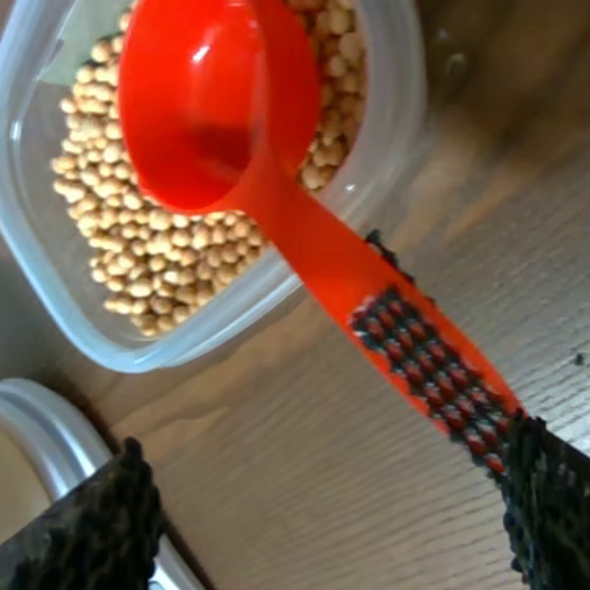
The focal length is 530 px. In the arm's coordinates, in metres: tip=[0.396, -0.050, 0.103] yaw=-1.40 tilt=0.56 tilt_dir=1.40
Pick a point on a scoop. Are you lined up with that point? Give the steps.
Scoop: pixel (217, 87)
Spot straight below the gripper: (476, 322)
Offset right in the picture ≈ -0.072 m
Offset up in the picture ≈ 0.078 m
Picture right, in the arm's axes = (cos(yaw), sin(yaw)) = (cos(-1.40), sin(-1.40)) = (0.170, -0.985)
Picture up, in the arm's axes = (-sin(yaw), cos(yaw)) = (0.985, 0.170)
Move = offset right · picture right + offset up · picture up = -0.072 · (0.170, -0.985) + 0.078 · (0.985, 0.170) = (0.065, 0.084) m
Goal = tip + move = (0.396, -0.050) + (0.065, 0.084) = (0.461, 0.034) m
Distance to move = √(0.065² + 0.084²) = 0.106 m
Lined up (within 0.02 m)? 0.106 ≥ 0.02, so no
